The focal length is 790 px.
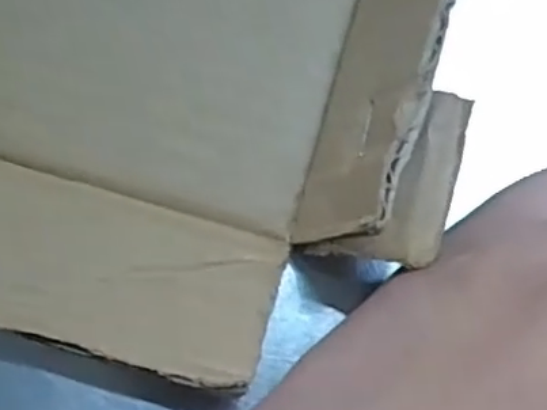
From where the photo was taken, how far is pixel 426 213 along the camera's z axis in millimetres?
147

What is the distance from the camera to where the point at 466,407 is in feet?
0.37

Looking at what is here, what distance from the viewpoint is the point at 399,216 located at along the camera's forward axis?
14.6 cm

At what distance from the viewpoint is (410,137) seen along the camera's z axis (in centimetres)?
14.2

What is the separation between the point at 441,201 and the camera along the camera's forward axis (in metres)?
0.15

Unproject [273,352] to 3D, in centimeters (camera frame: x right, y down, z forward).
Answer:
(0.0, 2.9, 15.7)

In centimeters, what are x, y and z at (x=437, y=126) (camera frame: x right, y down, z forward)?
(3.0, -1.4, 15.1)

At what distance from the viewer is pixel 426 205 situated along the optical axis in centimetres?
14.7

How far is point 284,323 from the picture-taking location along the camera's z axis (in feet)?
0.53

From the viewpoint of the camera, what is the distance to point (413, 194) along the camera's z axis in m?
0.15

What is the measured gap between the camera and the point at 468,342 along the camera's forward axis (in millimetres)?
124

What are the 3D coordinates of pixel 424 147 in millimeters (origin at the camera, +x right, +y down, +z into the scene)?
(28, -10, 150)
